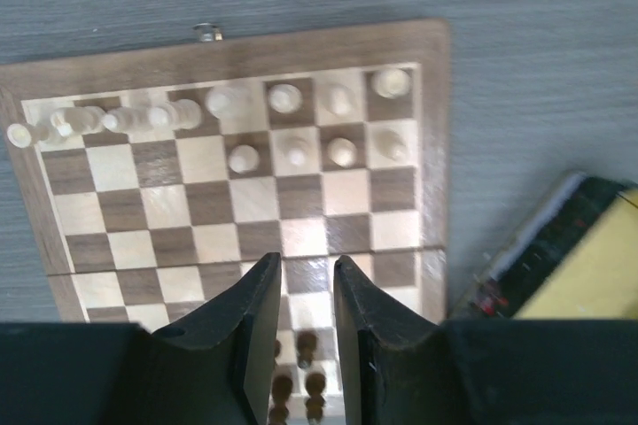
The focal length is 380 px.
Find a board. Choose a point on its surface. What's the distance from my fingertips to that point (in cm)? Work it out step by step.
Where the fingertips would meet: pixel (304, 263), depth ≈ 14.9 cm
Board: pixel (156, 225), depth ≈ 26.5 cm
Forward = object depth − fingertip depth = 26.5 − 14.9 = 11.6 cm
Right of the fingertips ≈ -10.5 cm
Down from the fingertips ≈ -1.2 cm
Straight-line distance = √(forward² + right² + down²) = √(11.6² + (-10.5)² + (-1.2)²) = 15.7 cm
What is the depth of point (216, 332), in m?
0.073
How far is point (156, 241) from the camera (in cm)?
26.8
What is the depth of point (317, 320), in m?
0.284
